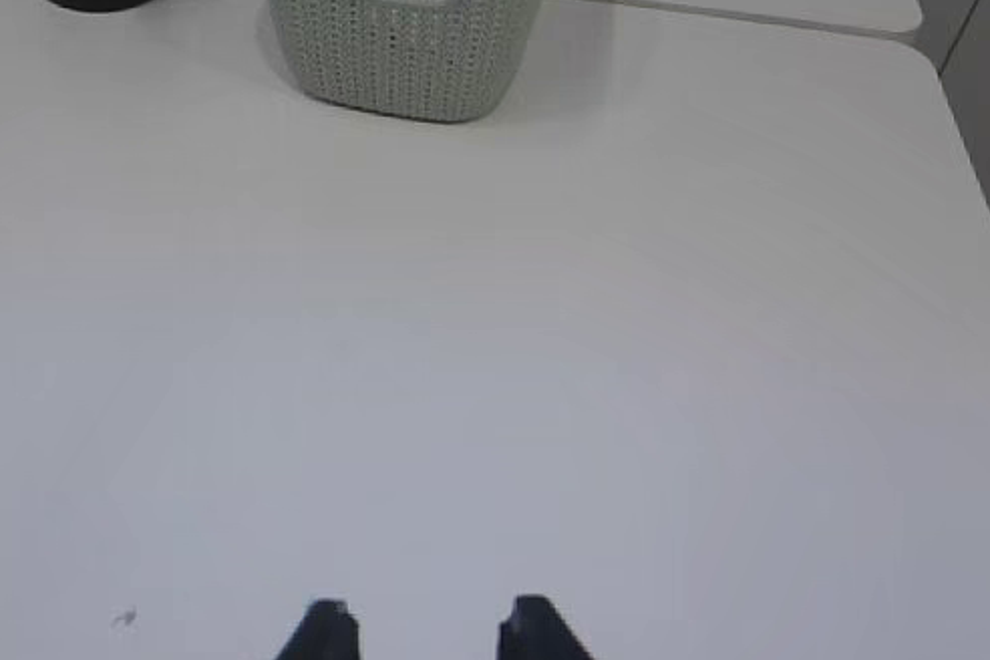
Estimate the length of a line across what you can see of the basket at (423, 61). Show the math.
Physical size ≈ 13.4 cm
Edges: (282, 49), (522, 49)
Size in pixels = 522 - 282 = 240 px
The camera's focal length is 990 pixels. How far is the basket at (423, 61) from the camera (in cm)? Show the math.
Depth = focal length · physical size / size in pixels = 990 · 13.4 / 240 = 55.3 cm
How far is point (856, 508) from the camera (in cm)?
41.3
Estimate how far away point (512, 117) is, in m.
0.578
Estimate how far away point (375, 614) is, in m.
0.367
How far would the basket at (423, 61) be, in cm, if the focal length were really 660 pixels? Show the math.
Depth = focal length · physical size / size in pixels = 660 · 13.4 / 240 = 36.9 cm
